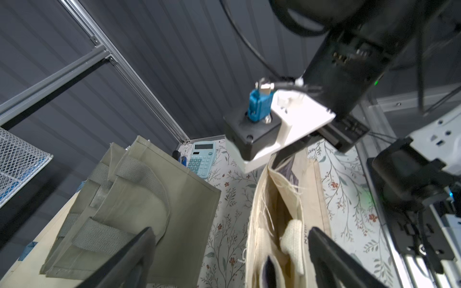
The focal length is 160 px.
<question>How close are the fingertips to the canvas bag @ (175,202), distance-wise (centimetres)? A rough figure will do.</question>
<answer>about 34 cm</answer>
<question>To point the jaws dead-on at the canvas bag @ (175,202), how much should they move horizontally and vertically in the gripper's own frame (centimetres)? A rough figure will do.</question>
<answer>left: 14 cm, down: 21 cm</answer>
